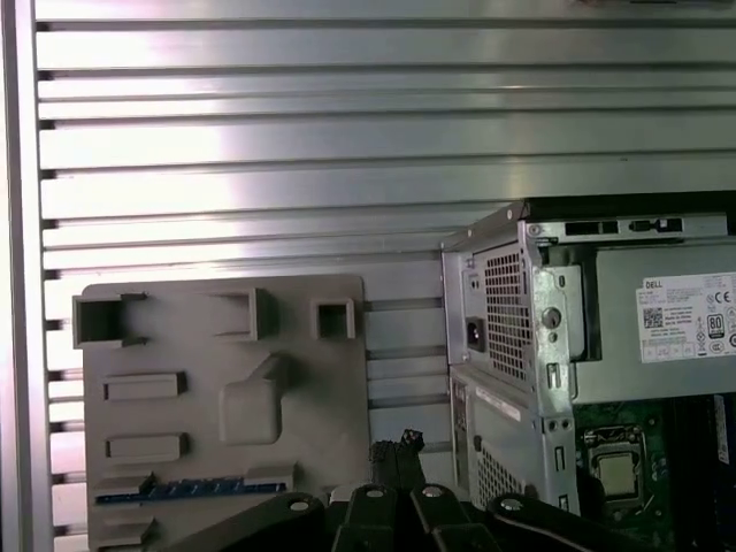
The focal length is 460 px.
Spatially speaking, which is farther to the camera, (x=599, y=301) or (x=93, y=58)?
(x=93, y=58)

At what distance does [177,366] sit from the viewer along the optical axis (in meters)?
0.353

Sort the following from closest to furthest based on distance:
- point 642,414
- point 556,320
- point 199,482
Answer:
1. point 556,320
2. point 199,482
3. point 642,414

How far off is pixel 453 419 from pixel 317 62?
12.24 inches

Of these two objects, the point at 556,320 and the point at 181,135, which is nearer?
the point at 556,320

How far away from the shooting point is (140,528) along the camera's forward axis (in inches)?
13.24

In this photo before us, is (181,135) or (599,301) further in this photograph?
(181,135)

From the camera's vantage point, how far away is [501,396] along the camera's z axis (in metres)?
0.257

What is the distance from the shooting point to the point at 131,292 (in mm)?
341

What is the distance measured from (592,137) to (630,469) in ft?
0.921

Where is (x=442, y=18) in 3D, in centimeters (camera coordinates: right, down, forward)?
(6.4, -22.4, 38.4)

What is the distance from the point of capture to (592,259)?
215 mm

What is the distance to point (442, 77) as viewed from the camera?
1.258ft

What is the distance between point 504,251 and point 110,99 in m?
0.328

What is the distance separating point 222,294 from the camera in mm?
326

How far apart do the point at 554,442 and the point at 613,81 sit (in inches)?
13.42

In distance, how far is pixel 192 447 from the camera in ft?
1.154

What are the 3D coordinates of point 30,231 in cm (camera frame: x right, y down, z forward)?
(-26.5, -4.0, 35.5)

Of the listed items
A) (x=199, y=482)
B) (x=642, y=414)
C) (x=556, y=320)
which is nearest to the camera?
(x=556, y=320)

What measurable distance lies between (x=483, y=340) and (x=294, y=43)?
28.3 centimetres

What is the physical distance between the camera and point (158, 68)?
14.43 inches

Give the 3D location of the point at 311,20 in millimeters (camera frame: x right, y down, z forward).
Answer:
(-46, -218, 376)

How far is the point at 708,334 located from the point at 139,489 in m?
0.374
